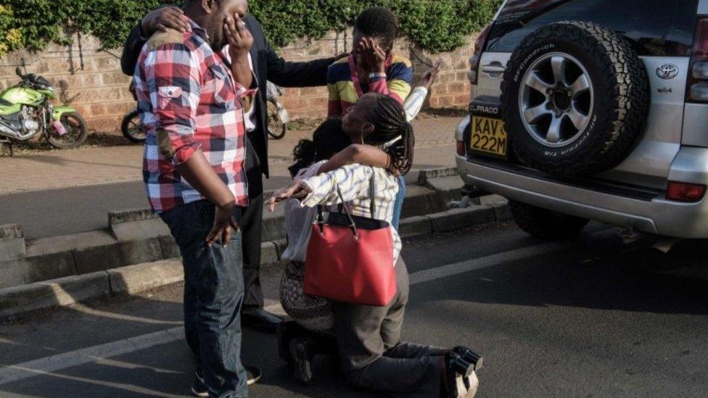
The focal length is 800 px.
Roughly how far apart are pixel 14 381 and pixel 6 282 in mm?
1157

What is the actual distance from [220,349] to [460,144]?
2.75 metres

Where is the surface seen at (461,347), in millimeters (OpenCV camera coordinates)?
(450, 621, 3320)

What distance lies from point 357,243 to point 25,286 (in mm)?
2269

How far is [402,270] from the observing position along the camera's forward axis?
12.0 ft

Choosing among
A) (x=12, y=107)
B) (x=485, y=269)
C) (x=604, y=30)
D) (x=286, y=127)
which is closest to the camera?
(x=604, y=30)

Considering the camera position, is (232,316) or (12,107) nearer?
(232,316)

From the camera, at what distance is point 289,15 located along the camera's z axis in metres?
11.4

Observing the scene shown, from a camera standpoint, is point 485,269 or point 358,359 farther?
point 485,269

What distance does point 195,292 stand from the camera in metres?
3.47

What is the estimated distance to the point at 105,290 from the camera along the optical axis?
4.77 m

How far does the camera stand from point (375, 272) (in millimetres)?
3287

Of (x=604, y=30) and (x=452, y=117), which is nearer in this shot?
(x=604, y=30)

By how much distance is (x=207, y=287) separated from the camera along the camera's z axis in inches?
122

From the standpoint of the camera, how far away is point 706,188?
3.99m

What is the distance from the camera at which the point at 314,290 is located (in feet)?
11.1

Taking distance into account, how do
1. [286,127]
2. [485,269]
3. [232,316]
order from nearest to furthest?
1. [232,316]
2. [485,269]
3. [286,127]

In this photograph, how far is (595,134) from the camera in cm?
420

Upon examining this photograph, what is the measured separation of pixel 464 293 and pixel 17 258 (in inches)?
107

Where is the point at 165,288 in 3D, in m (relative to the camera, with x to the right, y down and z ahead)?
(-1.18, 0.56, 4.95)

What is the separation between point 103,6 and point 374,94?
7.18 meters

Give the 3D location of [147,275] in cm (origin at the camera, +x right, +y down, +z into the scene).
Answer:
(-128, 47, 493)

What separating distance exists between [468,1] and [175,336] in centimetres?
1096
